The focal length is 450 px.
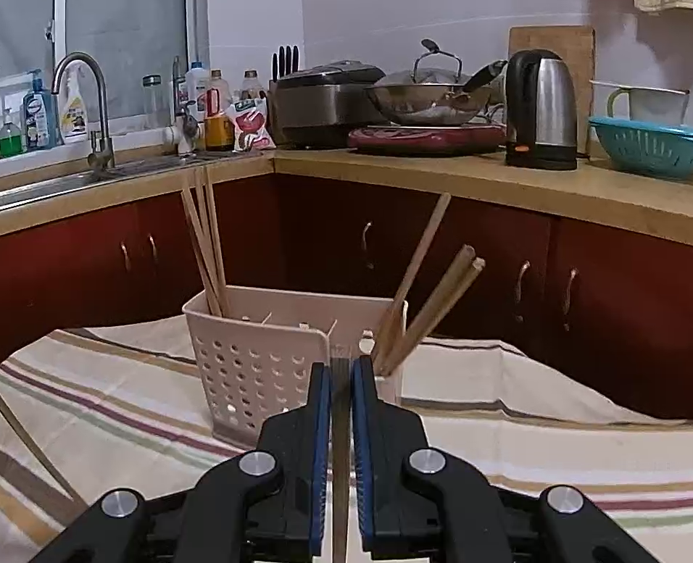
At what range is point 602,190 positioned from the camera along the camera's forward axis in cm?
58.5

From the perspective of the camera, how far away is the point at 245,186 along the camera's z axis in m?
1.05

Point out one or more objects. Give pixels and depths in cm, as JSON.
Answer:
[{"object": "basket", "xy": [265, 364], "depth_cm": 35.4}]

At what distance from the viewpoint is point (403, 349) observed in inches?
12.40

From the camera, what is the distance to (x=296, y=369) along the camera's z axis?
34.9 centimetres

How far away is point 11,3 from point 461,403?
1813mm

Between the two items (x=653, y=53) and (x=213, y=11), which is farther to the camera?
(x=213, y=11)

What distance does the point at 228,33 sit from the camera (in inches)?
57.42

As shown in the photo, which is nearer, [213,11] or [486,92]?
[486,92]

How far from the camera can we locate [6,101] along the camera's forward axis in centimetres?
107.7

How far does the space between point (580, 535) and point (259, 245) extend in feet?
3.64

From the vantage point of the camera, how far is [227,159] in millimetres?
1056

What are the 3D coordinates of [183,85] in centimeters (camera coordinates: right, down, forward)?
(-54.8, -65.9, 132.4)

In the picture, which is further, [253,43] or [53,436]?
[253,43]

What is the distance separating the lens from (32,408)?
44.2 cm

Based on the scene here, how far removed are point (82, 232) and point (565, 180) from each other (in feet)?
3.01

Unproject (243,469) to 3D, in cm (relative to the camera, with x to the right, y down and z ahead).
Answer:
(-1.9, 3.5, 7.5)

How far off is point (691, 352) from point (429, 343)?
40.1cm
